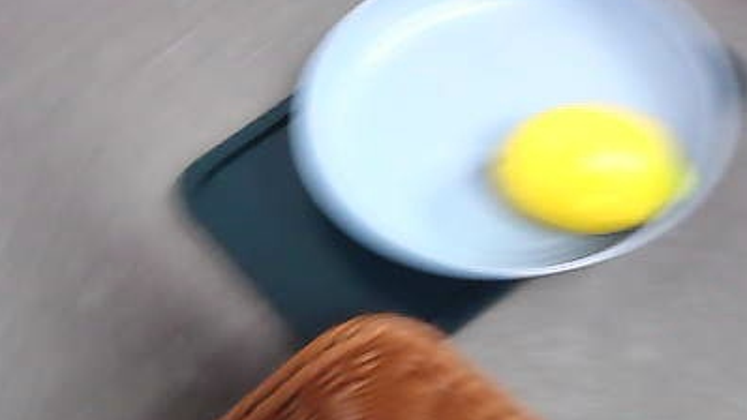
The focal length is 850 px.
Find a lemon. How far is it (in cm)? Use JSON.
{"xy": [588, 167], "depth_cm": 37.4}
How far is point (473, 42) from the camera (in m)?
0.48
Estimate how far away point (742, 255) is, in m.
0.41
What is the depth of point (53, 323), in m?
0.45
